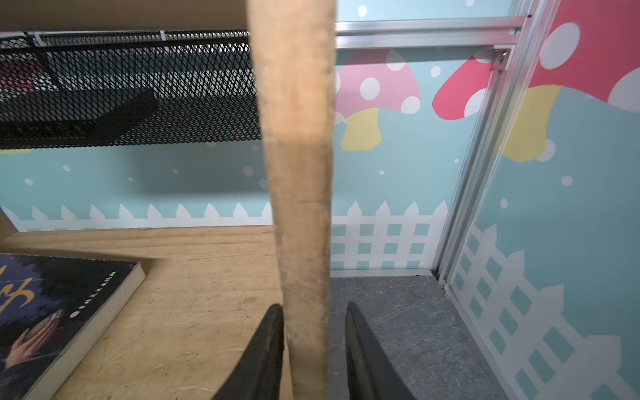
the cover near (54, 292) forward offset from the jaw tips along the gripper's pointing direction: 0.076 meters.
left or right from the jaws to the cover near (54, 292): Left.
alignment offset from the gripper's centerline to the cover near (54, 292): Left: 0.223 meters; down: 0.072 meters.
